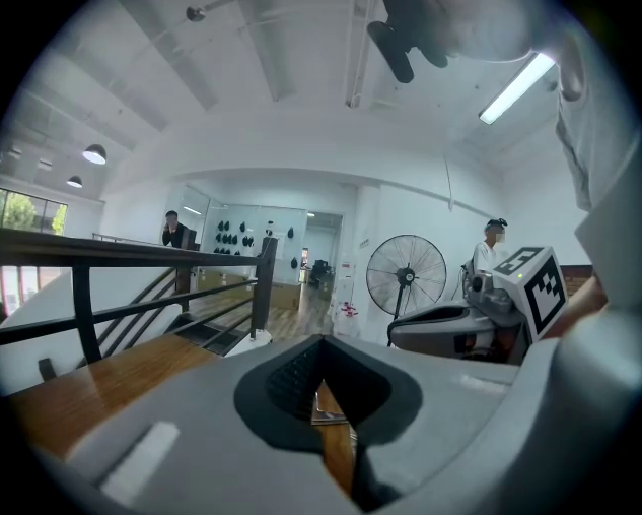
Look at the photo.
**Question:** what is distance of the spot at pixel (241, 276) to the camera
Report lengths in cm. A rough figure will do.
**Answer:** 313 cm

**Question:** So how far away from us is the spot at pixel (346, 239) in this picture (cm)? A rough figure will do.
**Answer:** 344 cm

**Question:** Which is further off, the spot at pixel (308, 315) or the spot at pixel (311, 239)?
**Answer:** the spot at pixel (311, 239)

**Question:** Find which of the spot at pixel (243, 151) and the spot at pixel (396, 327) lies farther from the camera.
**Answer:** the spot at pixel (243, 151)

